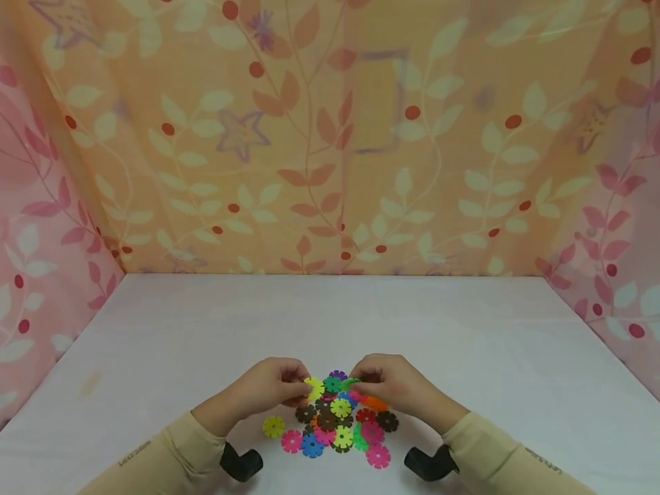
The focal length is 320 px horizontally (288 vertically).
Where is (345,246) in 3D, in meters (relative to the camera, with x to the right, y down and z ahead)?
(0.035, -0.002, 0.756)

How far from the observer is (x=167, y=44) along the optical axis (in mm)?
470

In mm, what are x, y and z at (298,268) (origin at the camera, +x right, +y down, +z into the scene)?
(-78, 56, 780)

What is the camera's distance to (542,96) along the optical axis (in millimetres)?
554

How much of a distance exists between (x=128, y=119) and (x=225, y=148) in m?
0.176

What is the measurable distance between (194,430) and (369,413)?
27.3 cm

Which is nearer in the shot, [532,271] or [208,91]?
[208,91]

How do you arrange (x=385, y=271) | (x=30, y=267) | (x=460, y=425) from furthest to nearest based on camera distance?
(x=385, y=271) > (x=30, y=267) > (x=460, y=425)

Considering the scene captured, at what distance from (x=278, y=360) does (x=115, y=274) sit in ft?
1.749

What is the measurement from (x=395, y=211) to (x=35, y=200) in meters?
0.663

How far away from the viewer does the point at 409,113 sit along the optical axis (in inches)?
21.99

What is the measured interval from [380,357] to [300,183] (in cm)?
37.5

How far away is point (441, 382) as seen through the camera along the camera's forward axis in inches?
22.41

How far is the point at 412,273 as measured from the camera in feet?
2.654

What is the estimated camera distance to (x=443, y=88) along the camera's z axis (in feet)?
1.769

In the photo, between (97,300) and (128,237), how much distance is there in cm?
16.6

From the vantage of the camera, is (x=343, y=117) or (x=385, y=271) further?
(x=385, y=271)

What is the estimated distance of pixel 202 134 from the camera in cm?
55.6

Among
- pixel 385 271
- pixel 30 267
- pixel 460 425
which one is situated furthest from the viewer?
pixel 385 271

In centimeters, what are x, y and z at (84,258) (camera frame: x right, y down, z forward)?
(-50.0, 2.5, 60.6)

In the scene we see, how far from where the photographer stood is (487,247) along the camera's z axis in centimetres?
75.4

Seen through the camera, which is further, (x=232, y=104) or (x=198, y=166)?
(x=198, y=166)

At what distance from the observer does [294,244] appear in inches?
28.61
